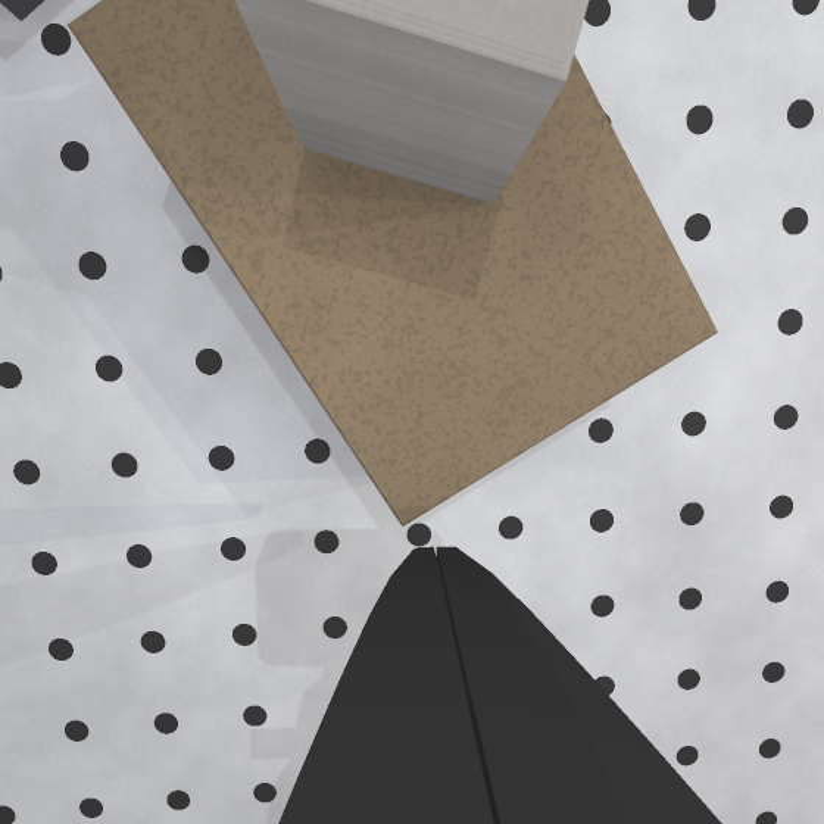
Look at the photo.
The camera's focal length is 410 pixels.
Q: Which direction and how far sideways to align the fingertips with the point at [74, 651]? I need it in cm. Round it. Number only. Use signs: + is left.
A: 14
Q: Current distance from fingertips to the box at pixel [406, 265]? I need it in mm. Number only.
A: 80
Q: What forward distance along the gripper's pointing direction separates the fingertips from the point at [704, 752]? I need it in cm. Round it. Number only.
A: 4
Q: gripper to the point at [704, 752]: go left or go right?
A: right
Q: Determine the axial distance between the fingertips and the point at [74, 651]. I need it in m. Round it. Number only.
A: 0.05
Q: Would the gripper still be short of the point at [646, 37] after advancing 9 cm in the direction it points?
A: no
